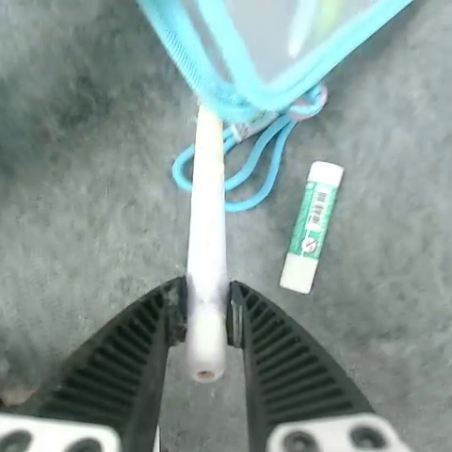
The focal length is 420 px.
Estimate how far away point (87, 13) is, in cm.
24.7
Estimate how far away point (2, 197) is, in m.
0.246
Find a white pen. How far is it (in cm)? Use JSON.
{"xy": [207, 227], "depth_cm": 15.4}
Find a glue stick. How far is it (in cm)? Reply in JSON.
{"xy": [310, 227], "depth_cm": 26.5}
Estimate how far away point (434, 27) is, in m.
0.287
